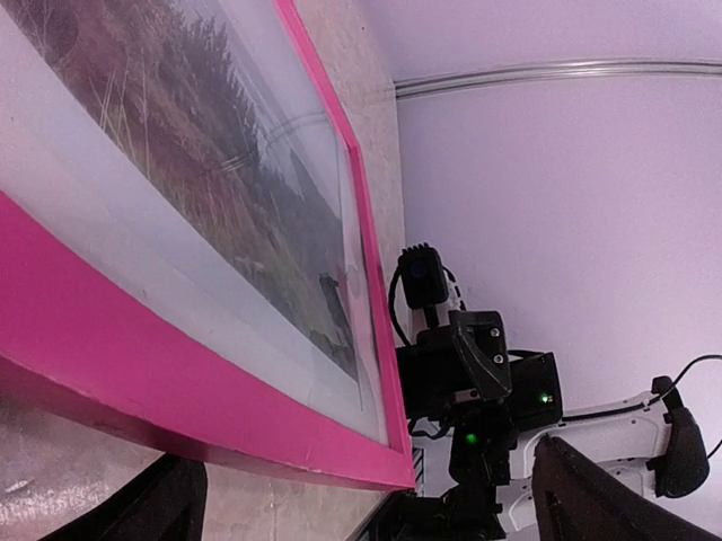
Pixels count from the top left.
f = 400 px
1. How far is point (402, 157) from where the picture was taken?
79.2 centimetres.
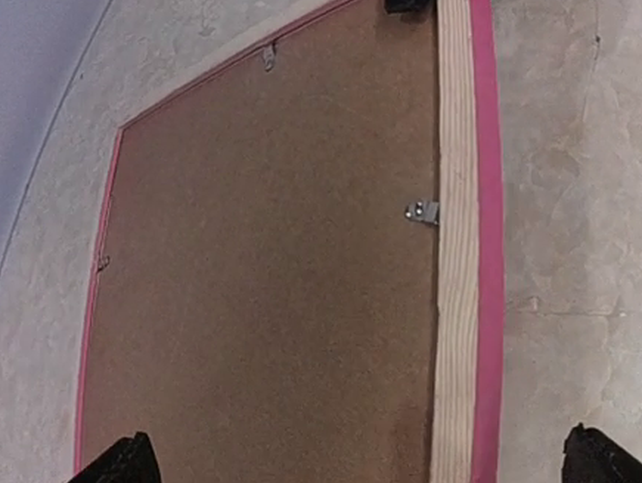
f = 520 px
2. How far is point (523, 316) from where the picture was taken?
26.9 centimetres.
